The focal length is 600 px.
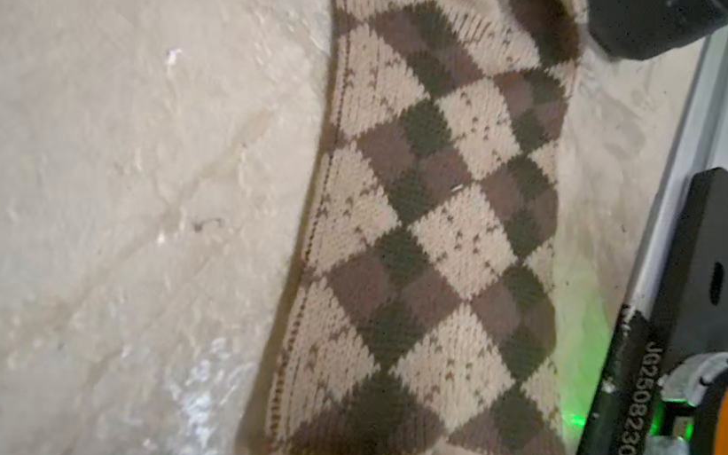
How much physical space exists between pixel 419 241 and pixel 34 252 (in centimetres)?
7.7

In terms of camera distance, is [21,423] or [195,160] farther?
[195,160]

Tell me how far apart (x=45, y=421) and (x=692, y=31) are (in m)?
0.191

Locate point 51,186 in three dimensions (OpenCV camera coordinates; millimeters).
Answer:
(-54, -7, 114)

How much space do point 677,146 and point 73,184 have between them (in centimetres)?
19.8

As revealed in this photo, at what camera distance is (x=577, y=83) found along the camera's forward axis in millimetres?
176

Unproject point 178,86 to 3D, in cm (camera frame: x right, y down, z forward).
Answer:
(-3.7, -2.7, 12.7)

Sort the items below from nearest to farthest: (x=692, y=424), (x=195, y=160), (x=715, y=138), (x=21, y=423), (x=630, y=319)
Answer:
(x=21, y=423), (x=195, y=160), (x=692, y=424), (x=630, y=319), (x=715, y=138)

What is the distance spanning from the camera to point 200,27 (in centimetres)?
13.2

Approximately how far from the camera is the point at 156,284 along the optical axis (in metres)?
0.119

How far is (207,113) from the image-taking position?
0.424ft

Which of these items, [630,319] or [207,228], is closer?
[207,228]

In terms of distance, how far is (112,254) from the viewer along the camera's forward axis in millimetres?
116

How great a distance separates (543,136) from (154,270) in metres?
0.111

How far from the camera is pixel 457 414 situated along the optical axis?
138 millimetres

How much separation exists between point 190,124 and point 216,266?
0.091 ft

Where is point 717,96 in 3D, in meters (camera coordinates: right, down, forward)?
(0.151, -0.052, 0.234)

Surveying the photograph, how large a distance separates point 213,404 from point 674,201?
0.554 feet

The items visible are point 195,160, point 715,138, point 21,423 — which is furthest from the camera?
point 715,138

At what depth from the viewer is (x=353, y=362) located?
0.128 meters

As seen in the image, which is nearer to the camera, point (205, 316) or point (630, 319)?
point (205, 316)

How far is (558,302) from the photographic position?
17.0 cm

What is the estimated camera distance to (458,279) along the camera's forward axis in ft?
0.479
